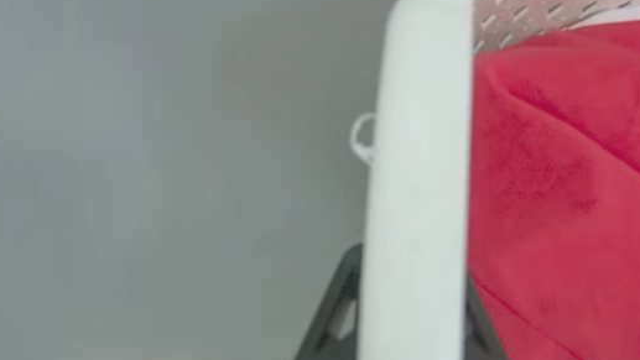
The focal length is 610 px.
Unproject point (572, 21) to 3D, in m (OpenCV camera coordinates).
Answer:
(0.073, -0.046, 0.170)

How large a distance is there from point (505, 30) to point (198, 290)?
136 mm

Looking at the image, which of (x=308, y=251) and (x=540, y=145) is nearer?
(x=540, y=145)

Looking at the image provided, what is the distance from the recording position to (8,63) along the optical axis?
21.5 centimetres

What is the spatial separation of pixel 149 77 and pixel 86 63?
0.021 m

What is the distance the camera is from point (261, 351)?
221mm

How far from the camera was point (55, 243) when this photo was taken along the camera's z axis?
0.715 ft

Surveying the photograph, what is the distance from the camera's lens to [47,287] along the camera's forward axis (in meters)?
0.219

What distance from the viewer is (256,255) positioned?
0.220m

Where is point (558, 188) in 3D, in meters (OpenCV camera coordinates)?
(0.055, 0.002, 0.135)

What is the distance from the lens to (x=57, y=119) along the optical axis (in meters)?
0.216

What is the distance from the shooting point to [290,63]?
0.218 metres

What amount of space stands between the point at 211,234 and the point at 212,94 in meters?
0.049

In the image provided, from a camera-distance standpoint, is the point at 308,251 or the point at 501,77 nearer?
the point at 501,77

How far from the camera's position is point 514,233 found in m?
0.133

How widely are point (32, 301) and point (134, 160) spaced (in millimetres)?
62

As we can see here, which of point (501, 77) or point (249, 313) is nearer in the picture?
point (501, 77)

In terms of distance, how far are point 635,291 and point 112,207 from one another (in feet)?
0.556

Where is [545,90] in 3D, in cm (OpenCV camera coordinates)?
(5.5, -2.2, 14.4)

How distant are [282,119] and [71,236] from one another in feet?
0.277

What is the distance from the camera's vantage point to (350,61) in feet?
0.722
